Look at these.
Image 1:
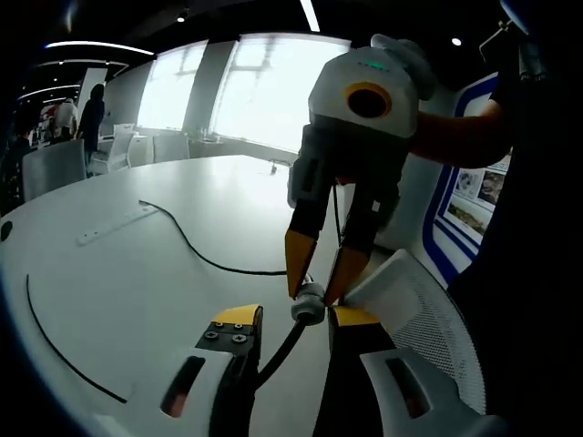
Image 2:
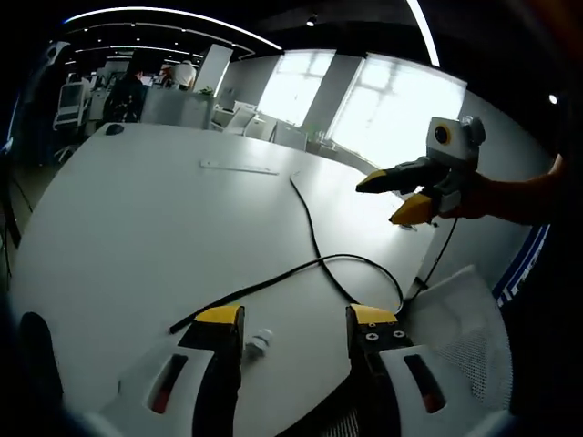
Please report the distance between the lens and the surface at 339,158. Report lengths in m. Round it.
2.9 m
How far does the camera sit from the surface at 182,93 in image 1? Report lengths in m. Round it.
2.6 m
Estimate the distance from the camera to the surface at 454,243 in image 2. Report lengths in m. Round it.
1.7 m
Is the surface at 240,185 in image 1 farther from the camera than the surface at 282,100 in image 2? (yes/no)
No
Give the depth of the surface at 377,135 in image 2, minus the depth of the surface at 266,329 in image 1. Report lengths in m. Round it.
2.2 m
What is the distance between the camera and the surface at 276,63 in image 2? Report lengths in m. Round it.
3.9 m
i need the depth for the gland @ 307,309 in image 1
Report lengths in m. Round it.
0.1 m
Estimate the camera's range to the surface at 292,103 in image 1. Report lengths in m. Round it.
2.2 m
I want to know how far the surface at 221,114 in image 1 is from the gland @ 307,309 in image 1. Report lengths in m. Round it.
3.2 m
